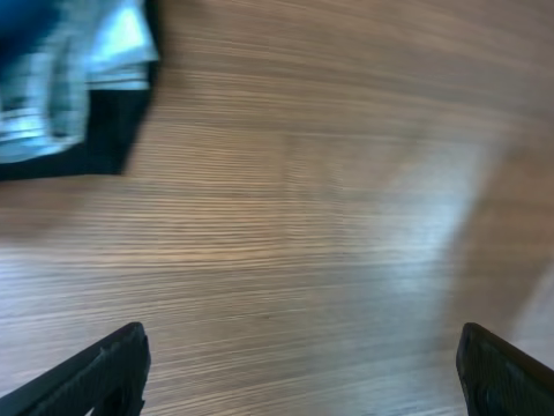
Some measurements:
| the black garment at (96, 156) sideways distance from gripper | 0.125 m left |
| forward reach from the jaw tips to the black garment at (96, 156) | 0.143 m |
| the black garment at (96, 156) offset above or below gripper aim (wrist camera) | 0.002 m up |
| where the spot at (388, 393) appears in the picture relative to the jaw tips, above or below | below |
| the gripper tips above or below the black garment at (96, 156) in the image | below |
